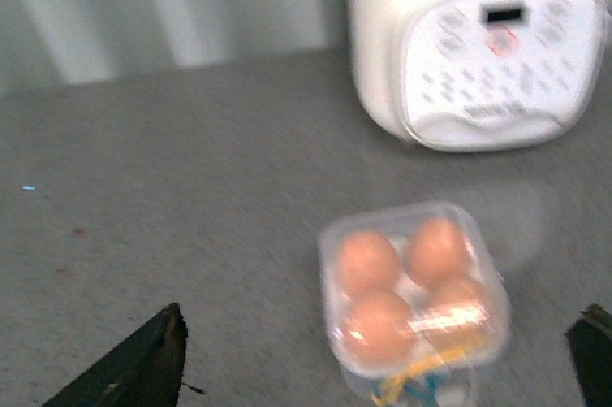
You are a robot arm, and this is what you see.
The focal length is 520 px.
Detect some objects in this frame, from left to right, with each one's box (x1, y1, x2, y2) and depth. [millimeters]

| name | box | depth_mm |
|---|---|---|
| brown egg | [336, 230, 401, 299] | 312 |
| brown egg | [342, 290, 417, 367] | 277 |
| brown egg | [406, 217, 471, 289] | 316 |
| brown egg | [415, 276, 491, 351] | 280 |

